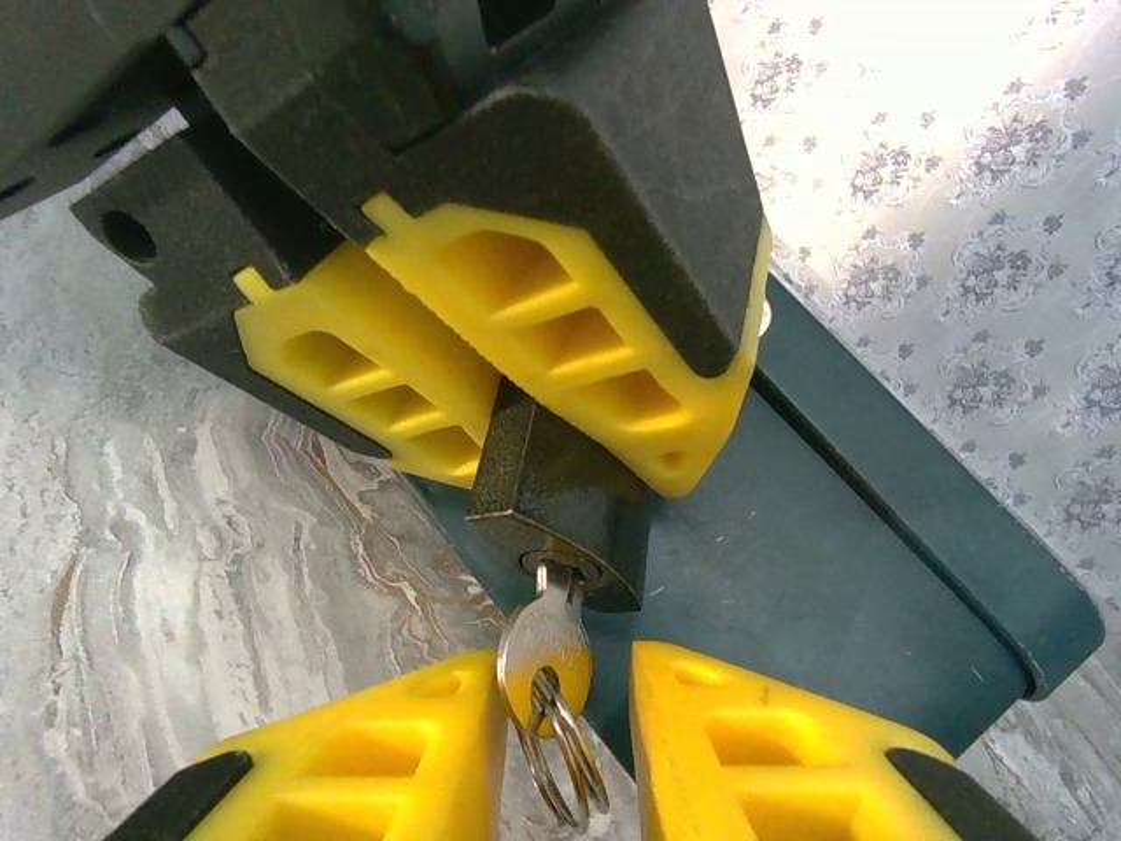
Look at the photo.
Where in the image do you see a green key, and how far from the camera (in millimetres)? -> I can't tell, because I don't see any green key.
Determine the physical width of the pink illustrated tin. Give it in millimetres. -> I don't see a pink illustrated tin.
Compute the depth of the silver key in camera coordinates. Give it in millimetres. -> Approximately 86 mm.
